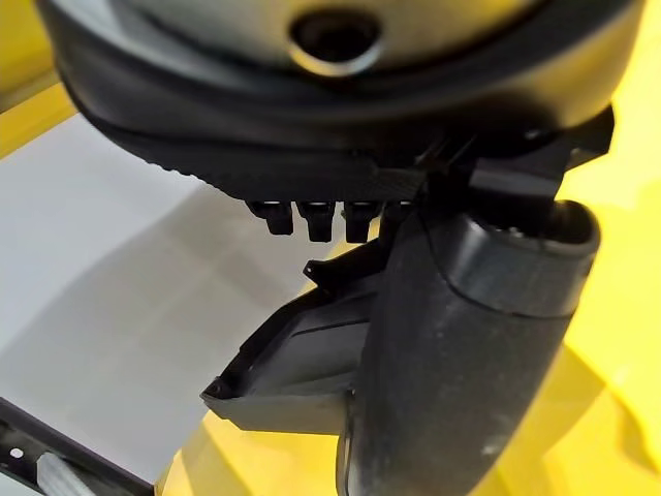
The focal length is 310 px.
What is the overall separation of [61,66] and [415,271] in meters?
0.07

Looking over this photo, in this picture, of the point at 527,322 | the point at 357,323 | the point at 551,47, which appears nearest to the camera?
the point at 551,47

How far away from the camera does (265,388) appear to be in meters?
0.12

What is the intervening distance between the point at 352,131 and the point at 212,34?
0.02 meters

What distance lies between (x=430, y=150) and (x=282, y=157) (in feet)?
0.09

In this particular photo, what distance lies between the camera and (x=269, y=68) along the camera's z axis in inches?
1.84

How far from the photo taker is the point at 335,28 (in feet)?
0.13

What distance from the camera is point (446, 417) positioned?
7.1 cm

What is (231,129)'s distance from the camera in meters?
0.05

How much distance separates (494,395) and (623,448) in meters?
0.07

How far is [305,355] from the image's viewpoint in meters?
0.11

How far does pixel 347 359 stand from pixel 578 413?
89mm

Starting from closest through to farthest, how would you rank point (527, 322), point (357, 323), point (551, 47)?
point (551, 47) < point (527, 322) < point (357, 323)

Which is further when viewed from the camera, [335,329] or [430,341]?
[335,329]

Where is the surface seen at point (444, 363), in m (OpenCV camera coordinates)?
(0.021, 0.021, 0.066)

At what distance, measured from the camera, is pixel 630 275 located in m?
0.13

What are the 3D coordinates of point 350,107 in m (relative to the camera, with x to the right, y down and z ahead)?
(0.001, -0.025, 0.050)

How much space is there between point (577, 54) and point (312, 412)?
0.10 m

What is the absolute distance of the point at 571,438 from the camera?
0.366 feet

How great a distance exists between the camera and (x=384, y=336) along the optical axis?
0.07 metres

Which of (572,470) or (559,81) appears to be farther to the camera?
(572,470)

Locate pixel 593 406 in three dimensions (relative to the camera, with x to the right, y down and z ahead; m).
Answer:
(0.088, 0.051, 0.112)

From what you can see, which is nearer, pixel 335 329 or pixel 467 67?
pixel 467 67
